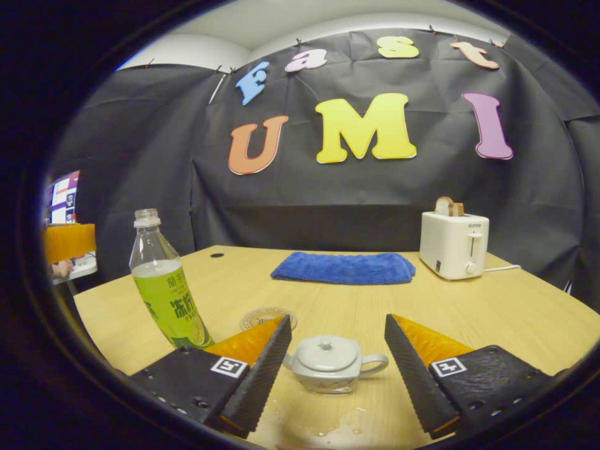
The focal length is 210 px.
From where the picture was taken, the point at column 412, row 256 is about 556 millimeters away.
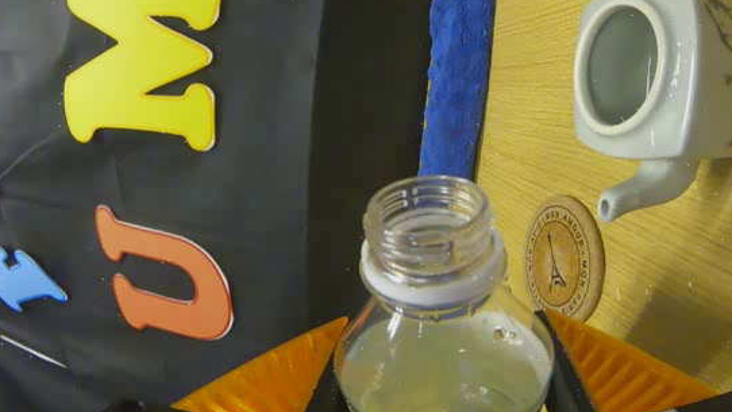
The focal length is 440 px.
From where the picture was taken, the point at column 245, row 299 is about 728 millimeters away.
